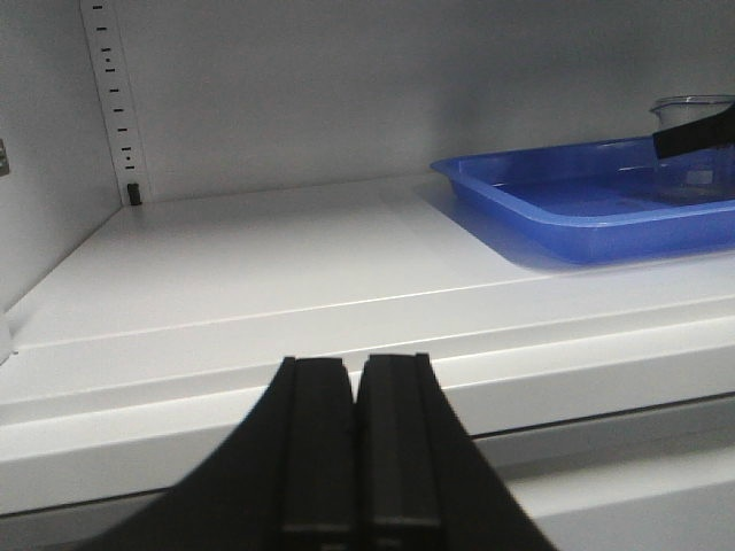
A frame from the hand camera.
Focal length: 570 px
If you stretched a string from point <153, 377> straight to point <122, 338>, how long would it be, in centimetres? Approx. 5.0 cm
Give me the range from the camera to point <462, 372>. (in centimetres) Approx. 23.6 cm
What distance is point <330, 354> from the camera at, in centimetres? Approx. 25.0 cm
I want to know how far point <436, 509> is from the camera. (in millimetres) Approx. 73 mm
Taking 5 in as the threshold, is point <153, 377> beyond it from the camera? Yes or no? Yes
